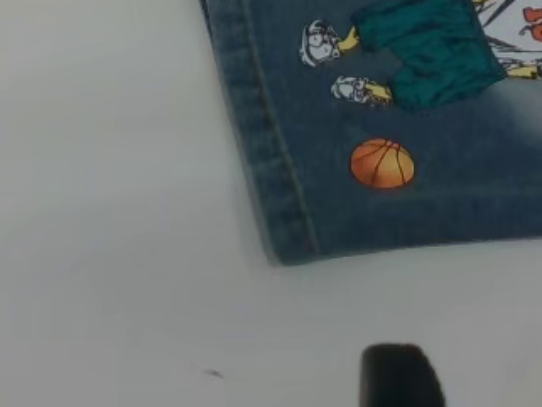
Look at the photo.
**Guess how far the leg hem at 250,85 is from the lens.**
43.4 centimeters

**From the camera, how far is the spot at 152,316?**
38.6 centimeters

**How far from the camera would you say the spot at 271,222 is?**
40.3 centimeters

